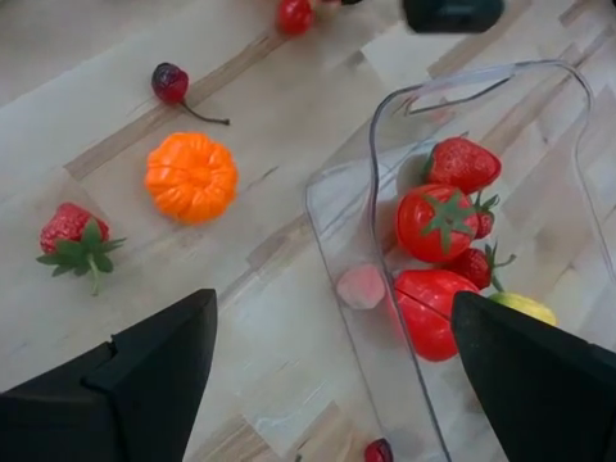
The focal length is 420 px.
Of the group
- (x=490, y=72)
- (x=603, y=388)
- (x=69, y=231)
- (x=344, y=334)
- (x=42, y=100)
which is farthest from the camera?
(x=490, y=72)

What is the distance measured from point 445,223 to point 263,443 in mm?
181

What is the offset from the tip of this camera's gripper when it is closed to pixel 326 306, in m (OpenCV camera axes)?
(0.005, 0.031, 0.176)

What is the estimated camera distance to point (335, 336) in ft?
0.936

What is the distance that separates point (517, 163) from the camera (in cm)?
37.5

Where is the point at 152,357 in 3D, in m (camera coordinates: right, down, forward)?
(-0.026, 0.021, 0.068)

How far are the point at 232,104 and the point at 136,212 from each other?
0.313ft

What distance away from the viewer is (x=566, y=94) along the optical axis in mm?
414

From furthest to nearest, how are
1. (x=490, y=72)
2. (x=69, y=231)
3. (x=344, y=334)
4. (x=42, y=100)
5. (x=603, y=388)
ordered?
1. (x=490, y=72)
2. (x=344, y=334)
3. (x=42, y=100)
4. (x=69, y=231)
5. (x=603, y=388)

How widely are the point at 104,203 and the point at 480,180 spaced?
0.823 feet

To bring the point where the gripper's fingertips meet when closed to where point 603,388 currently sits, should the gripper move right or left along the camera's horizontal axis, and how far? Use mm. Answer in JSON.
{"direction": "right", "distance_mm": 36}

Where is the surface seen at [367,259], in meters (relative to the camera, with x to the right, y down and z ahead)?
(0.043, 0.021, 0.303)

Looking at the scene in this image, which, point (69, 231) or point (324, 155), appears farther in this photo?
point (324, 155)

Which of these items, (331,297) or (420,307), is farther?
(331,297)

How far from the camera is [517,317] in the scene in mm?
88

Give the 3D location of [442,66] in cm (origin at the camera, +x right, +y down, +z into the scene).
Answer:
(11.4, -14.0, 35.5)

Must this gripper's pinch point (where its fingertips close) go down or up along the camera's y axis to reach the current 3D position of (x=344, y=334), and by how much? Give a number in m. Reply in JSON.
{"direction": "down", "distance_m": 0.051}

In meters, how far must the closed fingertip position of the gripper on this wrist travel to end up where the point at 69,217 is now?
0.168

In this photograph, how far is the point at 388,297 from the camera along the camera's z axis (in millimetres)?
273

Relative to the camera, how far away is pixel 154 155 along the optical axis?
224 mm

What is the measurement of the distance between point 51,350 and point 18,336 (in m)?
0.018

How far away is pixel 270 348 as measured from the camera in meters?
0.267

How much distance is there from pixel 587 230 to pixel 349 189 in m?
0.257

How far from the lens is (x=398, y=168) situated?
32.4cm

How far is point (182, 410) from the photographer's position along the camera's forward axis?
0.083 meters

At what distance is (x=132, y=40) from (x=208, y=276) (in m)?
0.155

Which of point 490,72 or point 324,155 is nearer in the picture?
point 324,155
